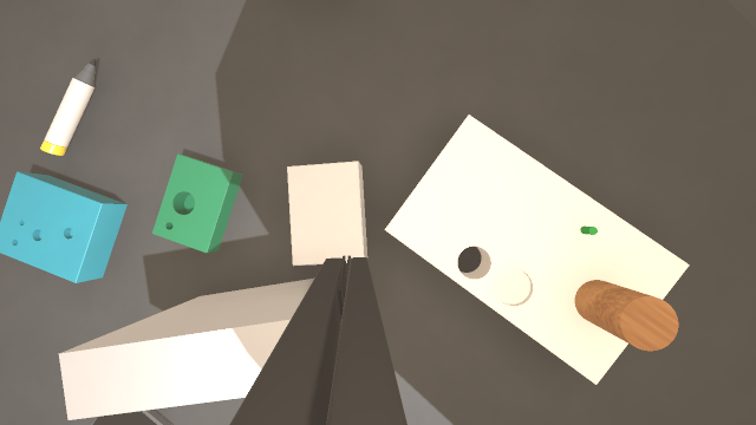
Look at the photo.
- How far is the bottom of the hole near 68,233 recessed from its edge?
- approx. 0.5 centimeters
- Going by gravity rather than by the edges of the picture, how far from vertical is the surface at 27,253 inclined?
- approx. 90 degrees
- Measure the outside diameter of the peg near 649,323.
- approx. 3.6 centimeters
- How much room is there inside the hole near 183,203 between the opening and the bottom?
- approx. 1.4 centimeters
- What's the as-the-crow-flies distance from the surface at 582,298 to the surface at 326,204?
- approx. 22.2 centimeters
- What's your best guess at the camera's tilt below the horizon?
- approx. 86 degrees
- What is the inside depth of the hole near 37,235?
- approx. 0.5 centimeters
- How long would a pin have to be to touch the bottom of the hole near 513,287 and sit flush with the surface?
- approx. 0.4 centimeters
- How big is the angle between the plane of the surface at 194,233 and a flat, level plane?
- approx. 0 degrees
